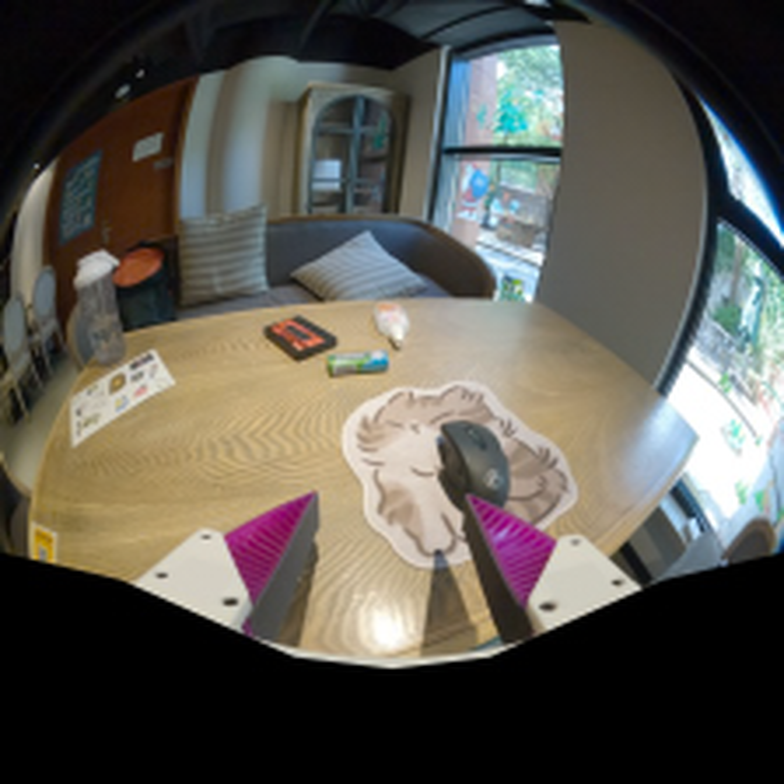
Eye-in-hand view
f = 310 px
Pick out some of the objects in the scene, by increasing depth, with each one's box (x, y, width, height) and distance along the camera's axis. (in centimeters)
black computer mouse: [438, 420, 73, 91], 28.3 cm
animal-shaped mouse pad: [343, 382, 235, 185], 34.2 cm
green battery: [326, 350, 62, 28], 44.0 cm
black and red box: [262, 315, 74, 45], 48.5 cm
white glue bottle: [374, 301, 36, 49], 56.6 cm
striped pillow: [178, 206, 92, 102], 111.4 cm
striped pillow: [290, 231, 137, 70], 125.6 cm
gray sofa: [178, 217, 319, 101], 140.6 cm

